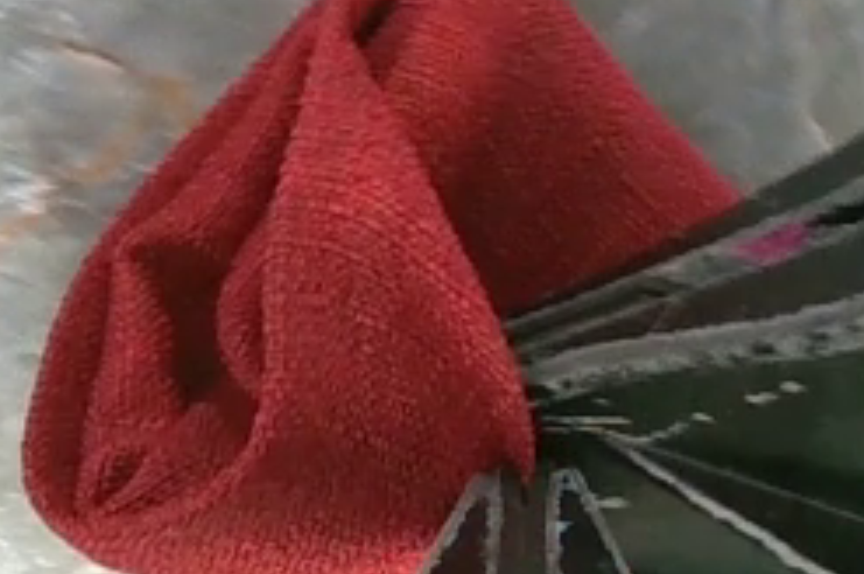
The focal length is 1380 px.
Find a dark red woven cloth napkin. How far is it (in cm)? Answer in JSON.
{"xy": [278, 390], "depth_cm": 13.5}
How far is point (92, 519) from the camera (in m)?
0.14
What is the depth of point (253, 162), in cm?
14.1
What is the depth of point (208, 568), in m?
0.14
